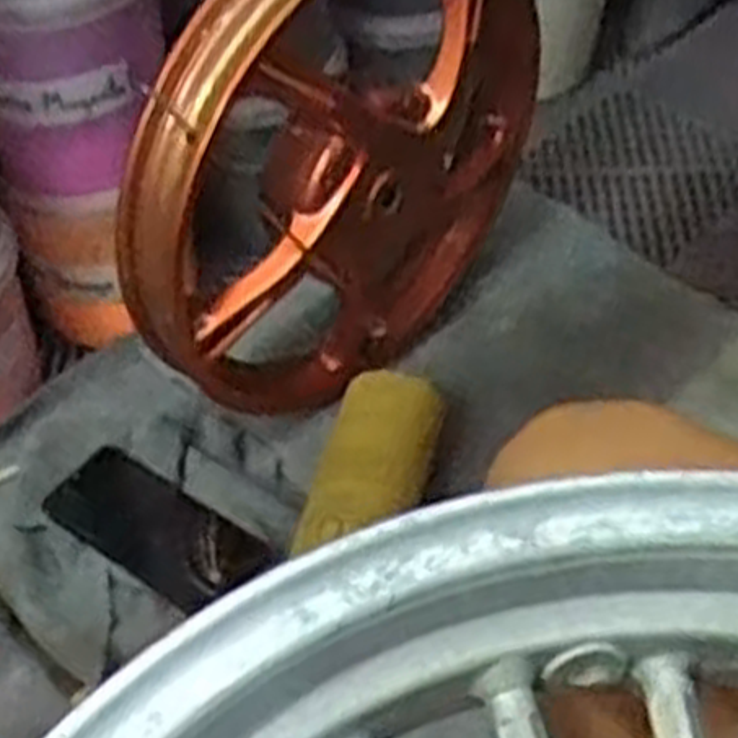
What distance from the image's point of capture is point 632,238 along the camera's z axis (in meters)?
1.194

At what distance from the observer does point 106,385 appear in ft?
3.333

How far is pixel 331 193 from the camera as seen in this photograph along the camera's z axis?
0.893m

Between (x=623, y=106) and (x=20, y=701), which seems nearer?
(x=20, y=701)

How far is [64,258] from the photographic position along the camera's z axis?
1012 millimetres

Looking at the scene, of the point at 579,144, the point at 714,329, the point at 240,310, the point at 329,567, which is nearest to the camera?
the point at 329,567

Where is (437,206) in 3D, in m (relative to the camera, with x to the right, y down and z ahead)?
(0.052, -0.124, 0.998)

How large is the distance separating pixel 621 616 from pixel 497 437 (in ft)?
2.445

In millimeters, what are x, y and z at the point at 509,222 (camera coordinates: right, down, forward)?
(119, -125, 1123)

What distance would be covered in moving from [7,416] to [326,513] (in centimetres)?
28.0

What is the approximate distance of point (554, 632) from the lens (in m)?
0.316

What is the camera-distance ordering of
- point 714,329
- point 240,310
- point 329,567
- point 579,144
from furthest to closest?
point 579,144 > point 714,329 > point 240,310 > point 329,567

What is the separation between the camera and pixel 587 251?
45.68 inches

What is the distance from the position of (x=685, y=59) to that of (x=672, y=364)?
415mm

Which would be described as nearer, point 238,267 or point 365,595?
point 365,595

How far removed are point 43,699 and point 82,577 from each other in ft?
0.293

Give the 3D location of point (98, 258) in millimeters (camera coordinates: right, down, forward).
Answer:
(-211, -86, 1008)

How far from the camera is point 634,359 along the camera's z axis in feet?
3.518

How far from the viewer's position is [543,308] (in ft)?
3.544

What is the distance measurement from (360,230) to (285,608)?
26.11 inches

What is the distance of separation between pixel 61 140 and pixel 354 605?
0.706 metres

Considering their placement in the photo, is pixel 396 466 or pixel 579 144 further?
pixel 579 144

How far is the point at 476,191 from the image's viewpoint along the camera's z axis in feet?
3.524
